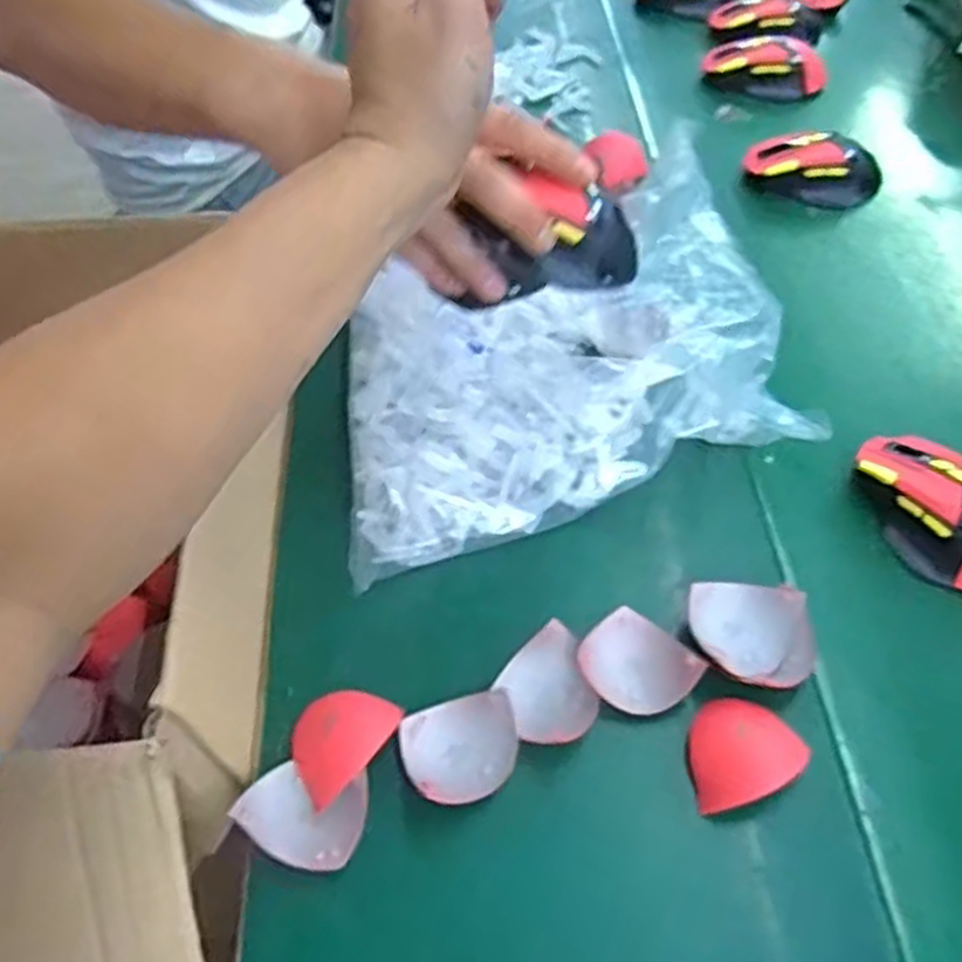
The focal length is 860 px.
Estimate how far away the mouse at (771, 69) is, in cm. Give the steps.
Edges: (700, 70), (826, 70)
True size ≈ 12.6 cm
Size in the image = 826 - 700 = 126 px
Distance from the camera = focal length · true size / size in the image = 860 · 12.6 / 126 = 86.0 cm
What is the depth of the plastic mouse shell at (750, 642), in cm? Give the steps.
Edges: (690, 634), (813, 634)
True size ≈ 6.6 cm
Size in the image = 813 - 690 = 123 px
Distance from the camera = focal length · true size / size in the image = 860 · 6.6 / 123 = 46.1 cm
